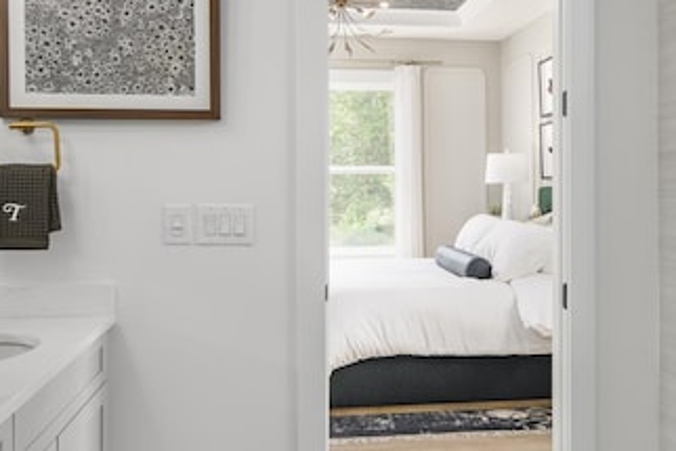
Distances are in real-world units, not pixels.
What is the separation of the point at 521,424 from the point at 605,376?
55.4 inches

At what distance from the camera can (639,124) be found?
8.53 feet

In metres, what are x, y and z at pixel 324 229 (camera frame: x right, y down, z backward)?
(-0.04, 0.01, -2.43)

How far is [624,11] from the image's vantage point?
259 cm

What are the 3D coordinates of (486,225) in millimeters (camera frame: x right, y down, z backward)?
(950, 0, -5169)

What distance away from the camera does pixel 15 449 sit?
1.53 meters

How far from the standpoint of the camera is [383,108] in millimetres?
7033

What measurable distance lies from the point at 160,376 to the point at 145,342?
11cm

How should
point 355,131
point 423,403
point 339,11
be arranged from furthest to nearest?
1. point 355,131
2. point 339,11
3. point 423,403

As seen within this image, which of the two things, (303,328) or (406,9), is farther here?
(406,9)

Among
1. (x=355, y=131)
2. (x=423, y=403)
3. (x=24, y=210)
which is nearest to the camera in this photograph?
(x=24, y=210)

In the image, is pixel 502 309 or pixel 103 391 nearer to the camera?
pixel 103 391

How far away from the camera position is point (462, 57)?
23.1 feet

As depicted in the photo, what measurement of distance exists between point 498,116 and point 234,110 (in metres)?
4.99

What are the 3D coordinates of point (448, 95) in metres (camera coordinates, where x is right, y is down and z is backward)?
(0.95, -1.12, -6.94)

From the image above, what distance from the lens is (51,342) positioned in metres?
2.00

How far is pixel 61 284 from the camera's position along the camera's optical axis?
93.5 inches

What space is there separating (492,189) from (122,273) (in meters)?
4.94

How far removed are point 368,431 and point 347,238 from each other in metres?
3.29

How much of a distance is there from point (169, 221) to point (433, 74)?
4861 mm

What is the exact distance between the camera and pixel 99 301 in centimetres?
238

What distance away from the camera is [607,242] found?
259 cm
